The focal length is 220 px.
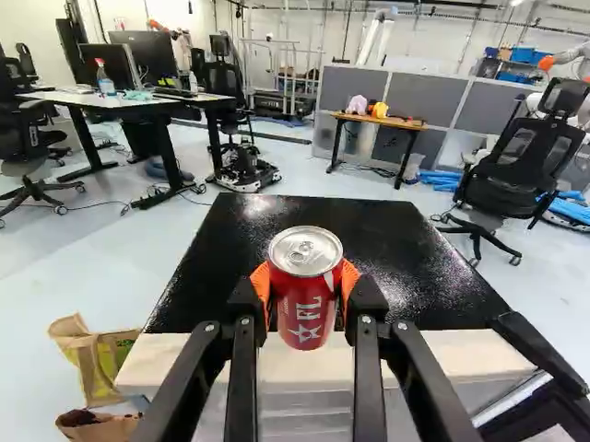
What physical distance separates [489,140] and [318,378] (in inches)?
102.94

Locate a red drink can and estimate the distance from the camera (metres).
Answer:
(304, 318), 0.178 metres

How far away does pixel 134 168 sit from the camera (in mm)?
2511

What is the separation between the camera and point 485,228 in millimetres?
1748

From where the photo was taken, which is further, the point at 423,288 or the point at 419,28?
the point at 419,28

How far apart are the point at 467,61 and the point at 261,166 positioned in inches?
274.46

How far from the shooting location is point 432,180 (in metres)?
2.81

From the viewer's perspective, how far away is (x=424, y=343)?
11.2cm

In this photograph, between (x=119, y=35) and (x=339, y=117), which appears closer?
(x=119, y=35)

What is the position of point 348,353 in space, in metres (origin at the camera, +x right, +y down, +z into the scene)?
(0.047, 0.130, 0.232)

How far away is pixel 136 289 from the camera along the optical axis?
1.19 meters

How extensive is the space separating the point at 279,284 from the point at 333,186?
2494mm

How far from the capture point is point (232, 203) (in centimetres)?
45.7

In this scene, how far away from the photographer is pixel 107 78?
1569 millimetres

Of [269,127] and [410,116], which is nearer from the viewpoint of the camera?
[410,116]

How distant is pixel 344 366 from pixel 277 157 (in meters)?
3.24

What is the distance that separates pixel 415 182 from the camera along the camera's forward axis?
2.88 meters

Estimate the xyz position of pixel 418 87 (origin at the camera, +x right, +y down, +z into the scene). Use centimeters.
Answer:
(133.6, -166.6, 254.0)
